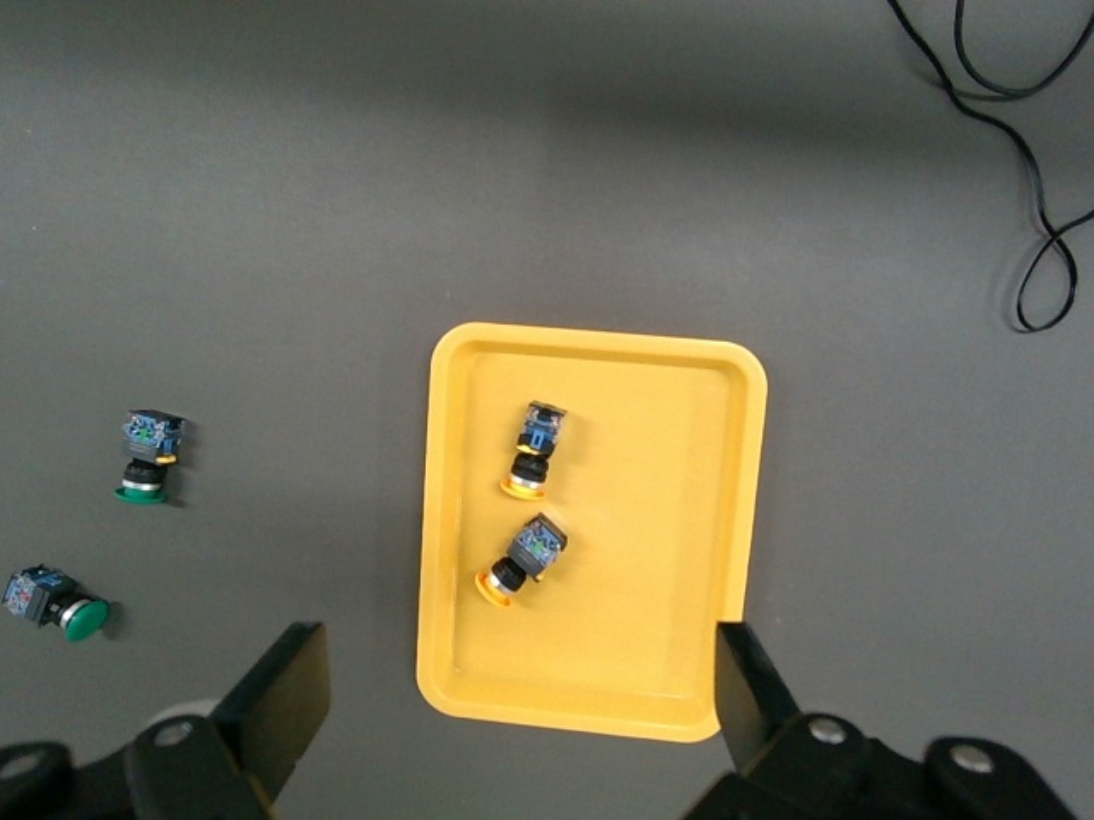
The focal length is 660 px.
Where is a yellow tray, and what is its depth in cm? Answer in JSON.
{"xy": [602, 648], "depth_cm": 57.5}
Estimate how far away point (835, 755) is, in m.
0.10
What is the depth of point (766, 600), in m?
0.56
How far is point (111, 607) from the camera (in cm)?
61.3
